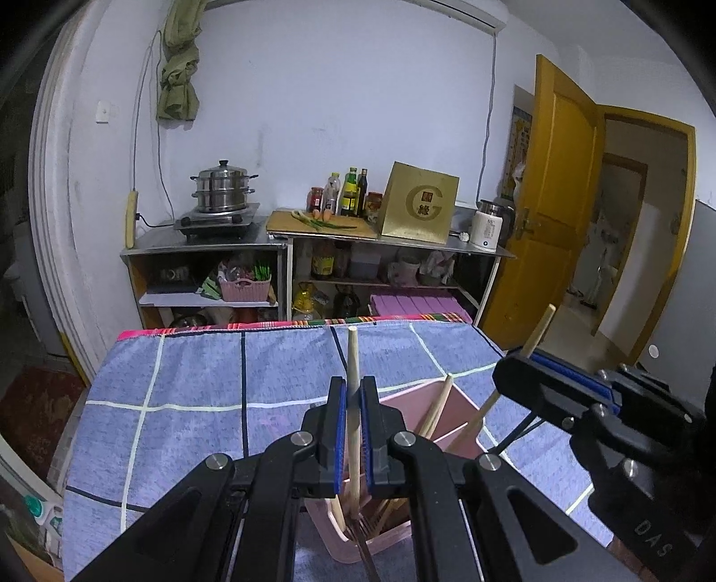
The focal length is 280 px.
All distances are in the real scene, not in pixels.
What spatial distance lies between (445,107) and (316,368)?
157.2 cm

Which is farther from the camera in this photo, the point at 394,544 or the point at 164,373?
the point at 164,373

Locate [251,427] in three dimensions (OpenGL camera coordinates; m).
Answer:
(-0.133, -0.147, -0.314)

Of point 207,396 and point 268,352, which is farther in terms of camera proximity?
point 268,352

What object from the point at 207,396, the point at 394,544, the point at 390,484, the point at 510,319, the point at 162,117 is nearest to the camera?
the point at 390,484

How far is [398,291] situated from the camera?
1.56 m

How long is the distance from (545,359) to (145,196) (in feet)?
4.73

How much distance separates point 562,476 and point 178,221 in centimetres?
132.8

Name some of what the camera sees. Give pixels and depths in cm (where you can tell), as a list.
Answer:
- pink holder (451, 402)
- worktop (187, 380): 35.3 cm

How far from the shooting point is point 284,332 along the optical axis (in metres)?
0.48

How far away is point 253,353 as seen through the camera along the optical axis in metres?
0.43

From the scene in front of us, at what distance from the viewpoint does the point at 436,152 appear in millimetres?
1323

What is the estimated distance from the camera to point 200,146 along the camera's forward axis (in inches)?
42.14

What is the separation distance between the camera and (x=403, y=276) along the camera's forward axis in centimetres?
151.6

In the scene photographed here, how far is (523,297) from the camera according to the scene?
150.1 cm

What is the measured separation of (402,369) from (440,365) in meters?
0.08

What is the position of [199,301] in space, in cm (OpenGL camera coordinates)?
(-67.8, 5.0, -106.2)

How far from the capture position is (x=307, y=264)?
4.597 feet
